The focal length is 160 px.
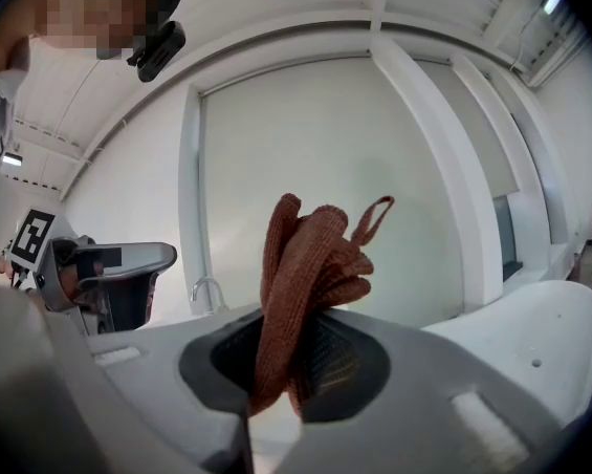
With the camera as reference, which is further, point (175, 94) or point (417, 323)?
point (175, 94)

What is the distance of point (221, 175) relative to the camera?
0.917 m

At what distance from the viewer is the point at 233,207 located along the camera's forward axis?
2.928 ft

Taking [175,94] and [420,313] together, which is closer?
[420,313]

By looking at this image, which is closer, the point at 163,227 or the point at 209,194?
the point at 163,227

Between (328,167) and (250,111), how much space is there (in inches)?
28.71

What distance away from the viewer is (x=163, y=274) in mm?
751

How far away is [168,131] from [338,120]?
4.054ft

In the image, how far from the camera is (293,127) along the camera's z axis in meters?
0.877

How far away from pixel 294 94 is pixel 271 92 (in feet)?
0.619

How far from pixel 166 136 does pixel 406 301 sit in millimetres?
1902

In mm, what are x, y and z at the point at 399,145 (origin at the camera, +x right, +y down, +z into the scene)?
(650, -551, 797)

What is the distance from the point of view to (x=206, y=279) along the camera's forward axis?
1.890 ft

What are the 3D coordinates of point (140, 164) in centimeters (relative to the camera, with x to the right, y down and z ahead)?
(-121.3, -55.9, 83.5)

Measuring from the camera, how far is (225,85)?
953 millimetres

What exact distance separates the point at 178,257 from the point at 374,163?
1231 mm

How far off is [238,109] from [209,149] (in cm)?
39.0

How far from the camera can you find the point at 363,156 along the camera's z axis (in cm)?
81.9

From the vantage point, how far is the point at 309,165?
851 mm

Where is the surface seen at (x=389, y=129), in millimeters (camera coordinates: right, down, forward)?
(607, -669, 808)

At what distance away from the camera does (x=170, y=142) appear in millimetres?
806
